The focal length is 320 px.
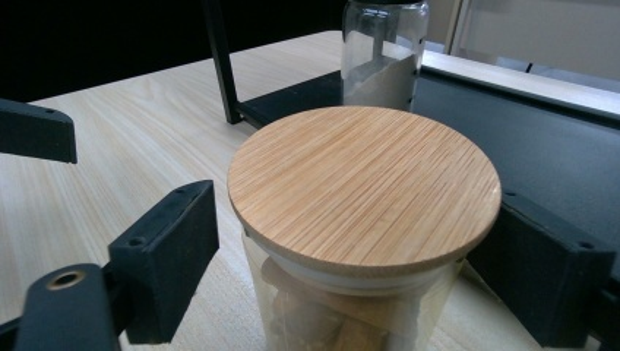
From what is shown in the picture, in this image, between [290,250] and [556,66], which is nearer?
[290,250]

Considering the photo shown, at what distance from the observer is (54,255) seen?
0.162 meters

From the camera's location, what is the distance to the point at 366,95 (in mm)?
225

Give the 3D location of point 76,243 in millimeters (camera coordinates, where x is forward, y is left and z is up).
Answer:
(169, 124, -36)

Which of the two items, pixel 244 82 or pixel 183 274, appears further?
pixel 244 82

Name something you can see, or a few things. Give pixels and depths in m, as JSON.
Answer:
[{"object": "wooden lid", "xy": [364, 189], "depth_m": 0.075}]

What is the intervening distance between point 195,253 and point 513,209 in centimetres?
7.5

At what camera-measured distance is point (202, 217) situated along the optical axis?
0.080 meters

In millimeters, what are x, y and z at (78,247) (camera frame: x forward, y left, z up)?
(166, 122, -38)

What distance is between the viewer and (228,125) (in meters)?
0.277

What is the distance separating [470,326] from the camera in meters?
0.127

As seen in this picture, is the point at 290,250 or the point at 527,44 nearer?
the point at 290,250

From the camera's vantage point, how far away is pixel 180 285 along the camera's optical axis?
7.0 centimetres

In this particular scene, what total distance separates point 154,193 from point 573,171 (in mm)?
265

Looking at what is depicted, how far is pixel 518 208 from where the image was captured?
0.072 m

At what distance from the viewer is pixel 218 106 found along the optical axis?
1.022 feet

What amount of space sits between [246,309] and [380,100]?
0.161 meters

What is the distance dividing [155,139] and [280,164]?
21.5cm
